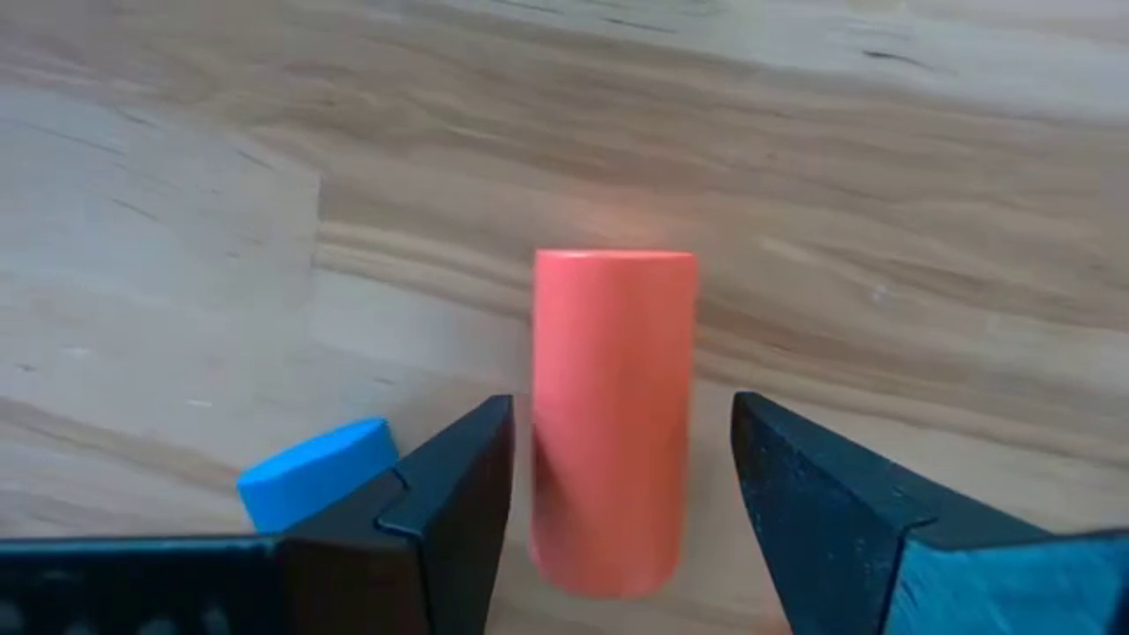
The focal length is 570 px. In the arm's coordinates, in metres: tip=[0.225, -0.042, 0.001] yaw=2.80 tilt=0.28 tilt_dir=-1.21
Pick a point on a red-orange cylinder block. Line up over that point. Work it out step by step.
Red-orange cylinder block: at (614, 381)
Going straight down, the gripper lands at: (630, 416)
Error right in the image ≈ -0.002 m
Error up in the image ≈ 0.010 m
Image right, in the arm's axes = (cos(yaw), sin(yaw)) = (cos(2.80), sin(2.80)) = (-0.942, 0.335)
Image up, in the arm's axes = (-sin(yaw), cos(yaw)) = (-0.335, -0.942)
Move = error right × image right + error up × image up = -0.002 × (-0.942, 0.335) + 0.010 × (-0.335, -0.942) = (-0.001, -0.010) m
Target = tip + move = (0.225, -0.042) + (-0.001, -0.010) = (0.224, -0.052) m
Distance to move = √((-0.001)² + (-0.010)²) = 0.010 m
Already lined up (within 0.02 m)? 0.010 < 0.02, so yes
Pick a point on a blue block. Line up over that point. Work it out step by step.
Blue block: at (318, 475)
Going straight down, the gripper lands at: (630, 416)
Error right in the image ≈ -0.062 m
Error up in the image ≈ -0.014 m
Image right, in the arm's axes = (cos(yaw), sin(yaw)) = (cos(2.80), sin(2.80)) = (-0.942, 0.335)
Image up, in the arm's axes = (-sin(yaw), cos(yaw)) = (-0.335, -0.942)
Move = error right × image right + error up × image up = -0.062 × (-0.942, 0.335) + (-0.014) × (-0.335, -0.942) = (0.063, -0.008) m
Target = tip + move = (0.225, -0.042) + (0.063, -0.008) = (0.288, -0.050) m
Distance to move = √(0.063² + (-0.008)²) = 0.064 m
Already lined up (within 0.02 m)? 0.064 ≥ 0.02, so no
